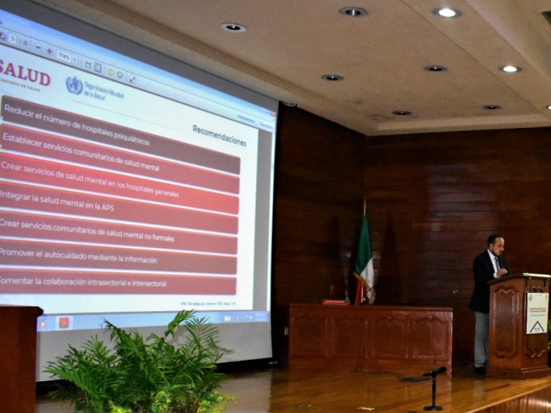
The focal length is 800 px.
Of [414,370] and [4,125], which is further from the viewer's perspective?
[414,370]

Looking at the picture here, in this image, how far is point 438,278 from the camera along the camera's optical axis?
31.2 ft

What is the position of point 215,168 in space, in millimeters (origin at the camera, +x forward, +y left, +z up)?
(7131, 534, 339)

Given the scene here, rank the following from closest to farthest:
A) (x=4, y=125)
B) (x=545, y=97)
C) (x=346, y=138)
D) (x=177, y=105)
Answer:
(x=4, y=125)
(x=177, y=105)
(x=545, y=97)
(x=346, y=138)

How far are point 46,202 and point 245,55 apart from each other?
7.68 feet

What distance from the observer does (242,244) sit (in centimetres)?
753

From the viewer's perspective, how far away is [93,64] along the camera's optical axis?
230 inches

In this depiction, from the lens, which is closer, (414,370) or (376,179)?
(414,370)

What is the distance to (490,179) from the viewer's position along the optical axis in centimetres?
937

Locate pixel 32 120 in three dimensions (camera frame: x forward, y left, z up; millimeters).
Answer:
(5371, 1623, 573)

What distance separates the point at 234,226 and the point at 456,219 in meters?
3.27

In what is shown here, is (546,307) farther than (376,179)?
No

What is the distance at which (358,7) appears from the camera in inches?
222

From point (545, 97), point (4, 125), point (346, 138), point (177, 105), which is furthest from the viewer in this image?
point (346, 138)

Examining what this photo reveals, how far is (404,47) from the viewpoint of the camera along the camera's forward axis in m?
6.57

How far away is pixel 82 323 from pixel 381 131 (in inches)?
199

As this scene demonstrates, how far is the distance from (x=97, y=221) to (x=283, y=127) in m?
2.98

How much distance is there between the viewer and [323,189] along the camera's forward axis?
9068 mm

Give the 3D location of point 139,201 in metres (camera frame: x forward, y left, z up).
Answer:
(6.27, 1.06, 0.04)

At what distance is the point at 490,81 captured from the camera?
758cm

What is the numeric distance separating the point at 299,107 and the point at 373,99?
783 mm

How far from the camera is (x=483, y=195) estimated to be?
30.8 feet

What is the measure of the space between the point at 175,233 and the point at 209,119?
1110 mm
